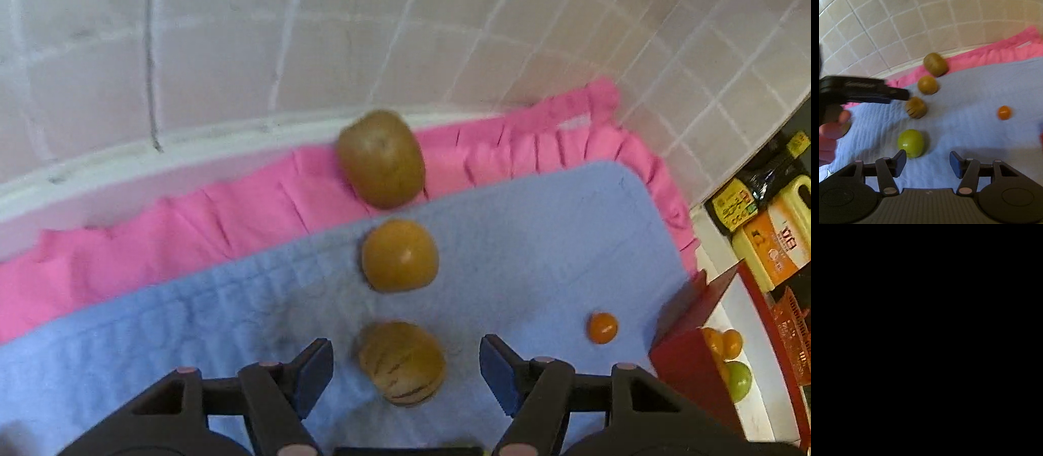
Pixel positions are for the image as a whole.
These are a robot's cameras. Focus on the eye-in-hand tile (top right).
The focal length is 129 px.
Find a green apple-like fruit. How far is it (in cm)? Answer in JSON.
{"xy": [911, 143], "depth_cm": 20.2}
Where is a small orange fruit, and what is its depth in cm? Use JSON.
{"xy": [1004, 112], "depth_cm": 19.4}
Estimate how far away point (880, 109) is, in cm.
32.4
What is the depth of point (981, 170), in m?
0.082
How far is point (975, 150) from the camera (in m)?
0.197
